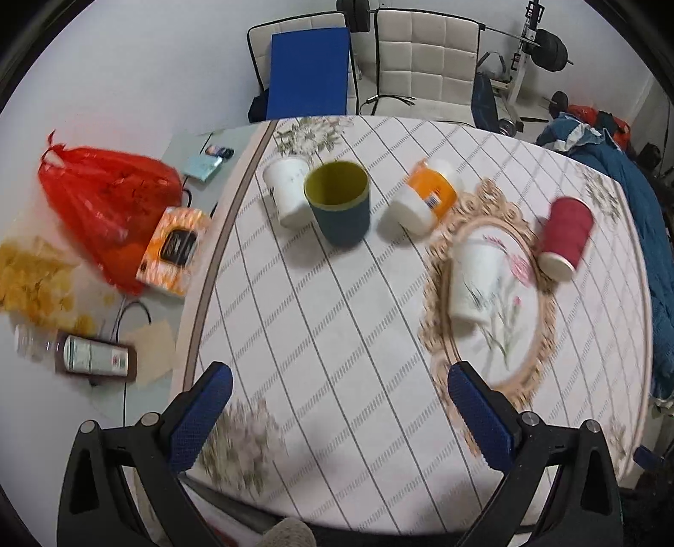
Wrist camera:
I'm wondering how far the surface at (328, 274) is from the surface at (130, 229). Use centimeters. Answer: distance from the surface at (130, 229) to the surface at (328, 274) is roughly 35.3 centimeters
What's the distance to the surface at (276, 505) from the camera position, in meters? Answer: Seen from the camera, the surface at (276, 505) lies at a depth of 0.244 meters.
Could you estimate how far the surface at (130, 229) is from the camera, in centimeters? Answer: In camera coordinates, the surface at (130, 229) has a depth of 34.2 centimeters.
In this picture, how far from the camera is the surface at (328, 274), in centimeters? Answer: The surface at (328, 274) sits 34.9 centimeters from the camera.
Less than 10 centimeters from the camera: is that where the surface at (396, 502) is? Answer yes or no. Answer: no
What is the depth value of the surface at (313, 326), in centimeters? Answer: The surface at (313, 326) has a depth from the camera of 32.8 centimeters.
